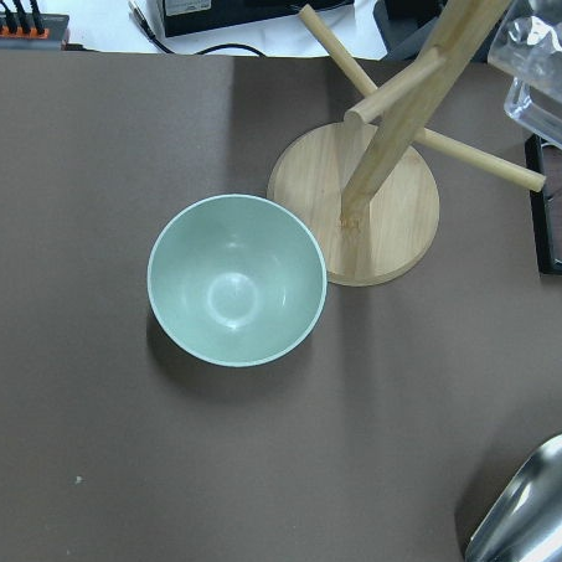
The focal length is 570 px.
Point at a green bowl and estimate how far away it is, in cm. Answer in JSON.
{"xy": [238, 282], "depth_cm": 47.6}
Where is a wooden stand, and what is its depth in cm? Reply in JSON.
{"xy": [354, 179], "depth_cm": 45.2}
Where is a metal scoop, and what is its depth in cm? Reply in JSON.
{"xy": [550, 536], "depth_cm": 43.0}
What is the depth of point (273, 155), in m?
0.518
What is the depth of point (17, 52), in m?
0.534
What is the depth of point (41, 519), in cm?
43.6
